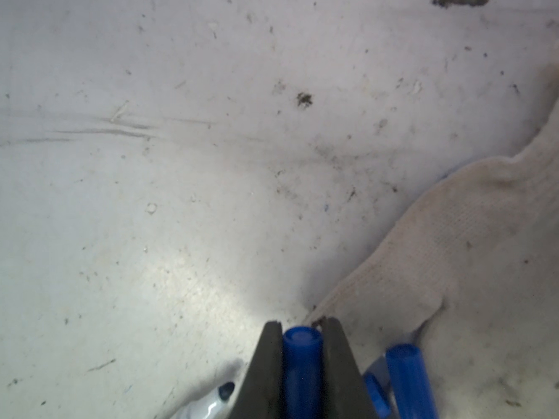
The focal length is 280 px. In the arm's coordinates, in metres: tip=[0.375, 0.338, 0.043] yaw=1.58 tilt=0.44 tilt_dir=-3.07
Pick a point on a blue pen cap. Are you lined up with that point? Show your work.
Blue pen cap: at (301, 365)
Going straight down, the gripper lands at: (296, 334)
Offset right in the image ≈ 0.002 m
Offset up in the image ≈ 0.001 m
Image right, in the arm's axes = (cos(yaw), sin(yaw)) = (cos(1.58), sin(1.58)) = (-0.009, 1.000)
Image up, in the arm's axes = (-sin(yaw), cos(yaw)) = (-1.000, -0.009)
Move = offset right × image right + offset up × image up = 0.002 × (-0.009, 1.000) + 0.001 × (-1.000, -0.009) = (-0.001, 0.002) m
Target = tip + move = (0.375, 0.338) + (-0.001, 0.002) = (0.374, 0.340) m
Distance to move = √((-0.001)² + 0.002²) = 0.002 m
Lined up (within 0.02 m)? 0.002 < 0.02, so yes
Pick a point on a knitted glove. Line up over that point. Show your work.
Knitted glove: at (533, 278)
Going straight down, the gripper lands at: (296, 334)
Offset right in the image ≈ 0.087 m
Offset up in the image ≈ 0.014 m
Image right, in the arm's axes = (cos(yaw), sin(yaw)) = (cos(1.58), sin(1.58)) = (-0.009, 1.000)
Image up, in the arm's axes = (-sin(yaw), cos(yaw)) = (-1.000, -0.009)
Move = offset right × image right + offset up × image up = 0.087 × (-0.009, 1.000) + 0.014 × (-1.000, -0.009) = (-0.015, 0.087) m
Target = tip + move = (0.375, 0.338) + (-0.015, 0.087) = (0.360, 0.425) m
Distance to move = √((-0.015)² + 0.087²) = 0.088 m
Lined up to begin with (within 0.02 m)? 0.088 ≥ 0.02, so no
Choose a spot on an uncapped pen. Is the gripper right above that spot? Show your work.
Uncapped pen: at (206, 409)
Going straight down, the gripper lands at: (296, 334)
Offset right in the image ≈ -0.034 m
Offset up in the image ≈ -0.036 m
Image right, in the arm's axes = (cos(yaw), sin(yaw)) = (cos(1.58), sin(1.58)) = (-0.009, 1.000)
Image up, in the arm's axes = (-sin(yaw), cos(yaw)) = (-1.000, -0.009)
Move = offset right × image right + offset up × image up = -0.034 × (-0.009, 1.000) + (-0.036) × (-1.000, -0.009) = (0.036, -0.034) m
Target = tip + move = (0.375, 0.338) + (0.036, -0.034) = (0.411, 0.304) m
Distance to move = √(0.036² + (-0.034)²) = 0.050 m
Lined up (within 0.02 m)? 0.050 ≥ 0.02, so no
